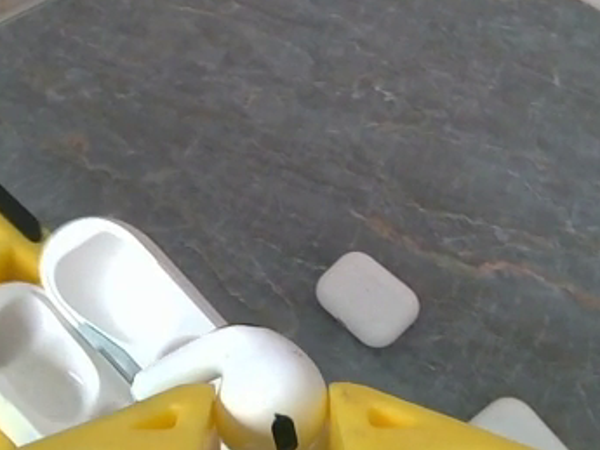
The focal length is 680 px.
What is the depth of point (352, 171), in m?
0.498
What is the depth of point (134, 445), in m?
0.072
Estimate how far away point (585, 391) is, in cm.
38.9
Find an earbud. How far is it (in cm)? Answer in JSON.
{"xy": [272, 391], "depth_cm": 8.4}
